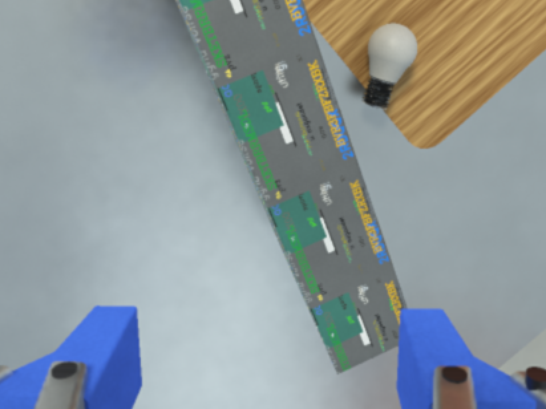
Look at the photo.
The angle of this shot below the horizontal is 63°.
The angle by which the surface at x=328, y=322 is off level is 0°.
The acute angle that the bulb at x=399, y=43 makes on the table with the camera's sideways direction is 75°.
